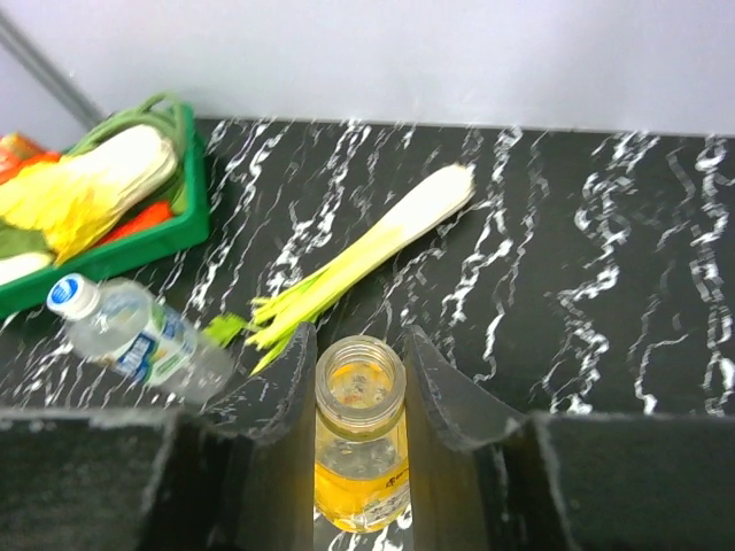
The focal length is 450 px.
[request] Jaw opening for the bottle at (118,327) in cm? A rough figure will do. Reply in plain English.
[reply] To fit around the bottle at (118,327), the fingers should spread 7 centimeters.
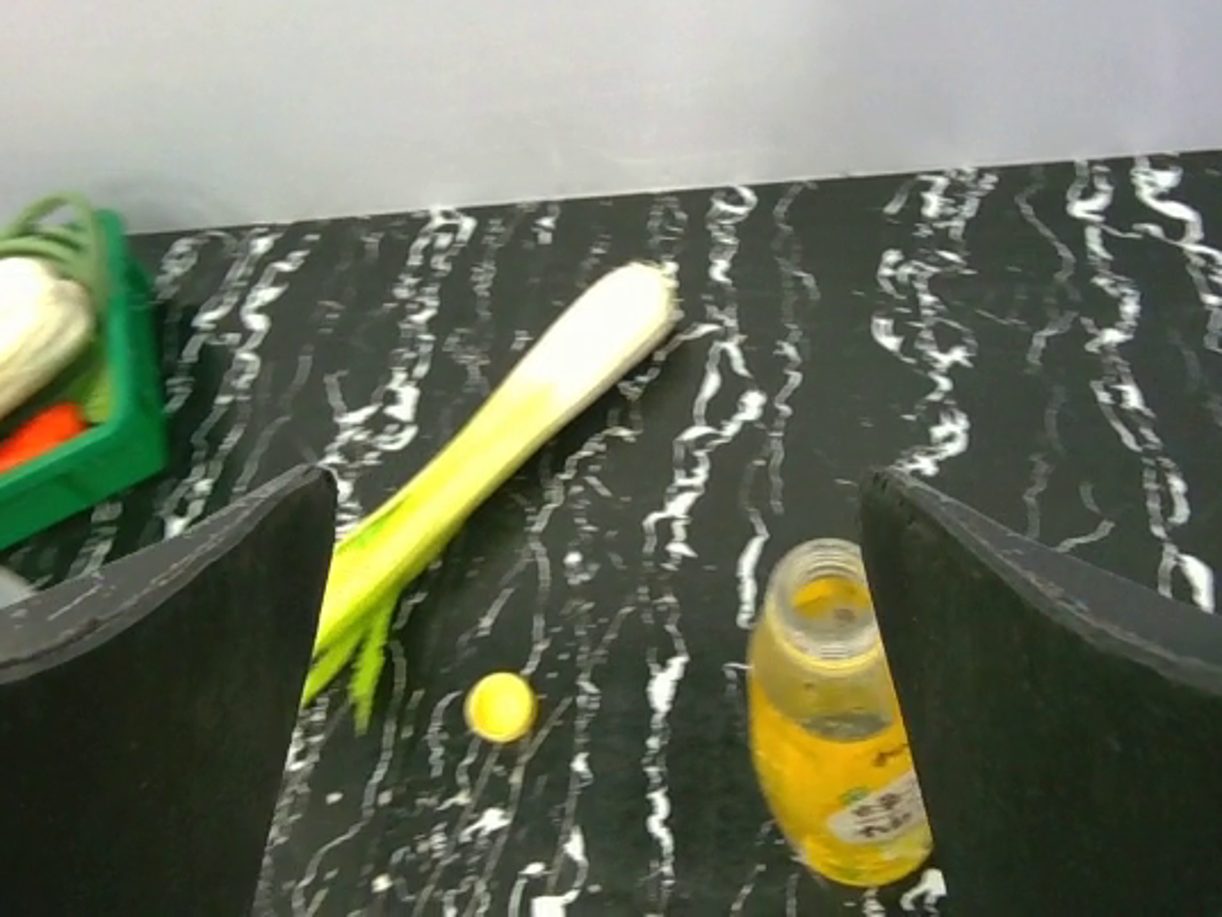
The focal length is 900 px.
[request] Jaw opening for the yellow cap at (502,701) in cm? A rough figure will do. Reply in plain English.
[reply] To fit around the yellow cap at (502,701), the fingers should spread 3 centimeters.
